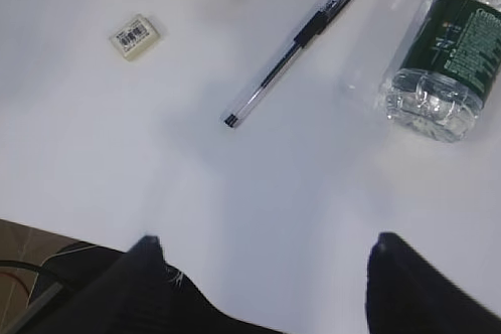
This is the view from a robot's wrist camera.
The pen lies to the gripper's right.
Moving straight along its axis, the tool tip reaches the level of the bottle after 21.0 centimetres.
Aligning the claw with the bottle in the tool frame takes 12.7 centimetres to the right and 0.5 centimetres up.
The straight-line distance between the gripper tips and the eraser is 30.8 centimetres.
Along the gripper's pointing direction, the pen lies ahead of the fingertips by 27.4 centimetres.
